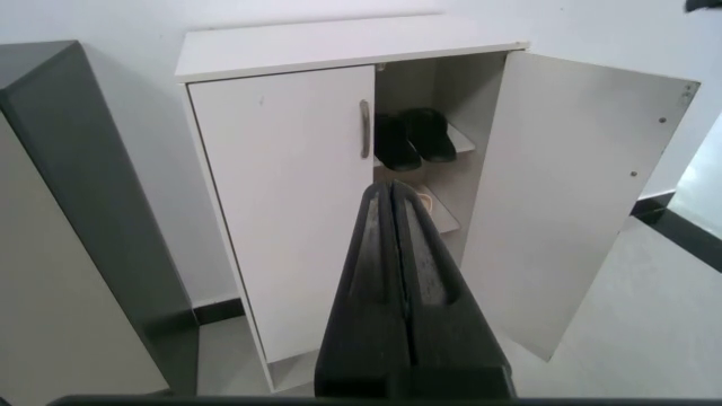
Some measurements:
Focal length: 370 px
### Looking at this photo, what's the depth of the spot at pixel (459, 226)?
822 millimetres

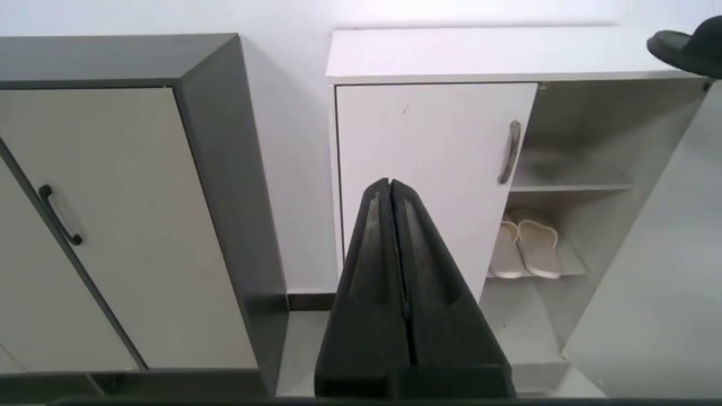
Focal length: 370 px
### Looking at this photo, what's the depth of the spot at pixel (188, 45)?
558 millimetres

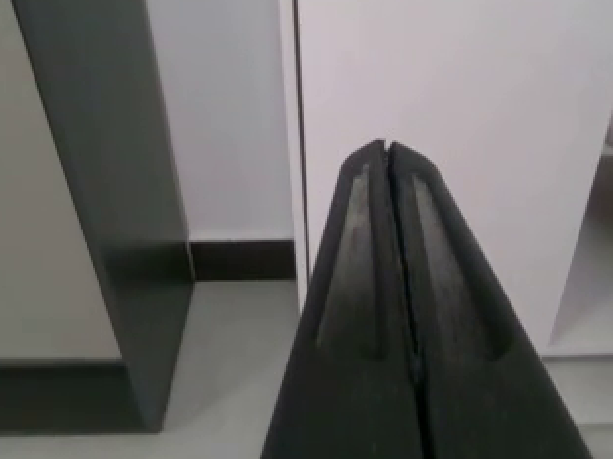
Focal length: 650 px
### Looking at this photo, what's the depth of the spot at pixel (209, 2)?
694 millimetres

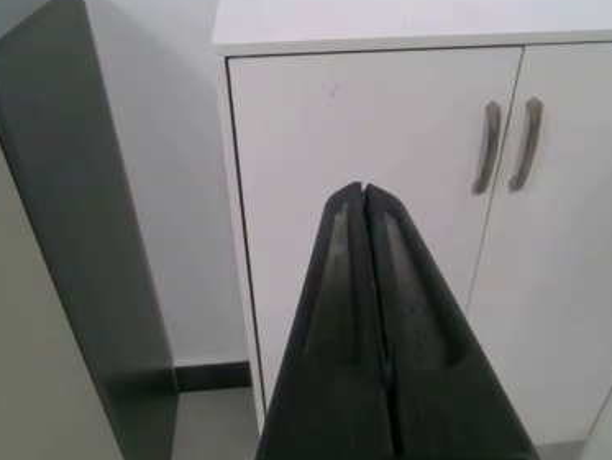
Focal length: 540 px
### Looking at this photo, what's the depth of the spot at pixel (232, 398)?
1019 millimetres

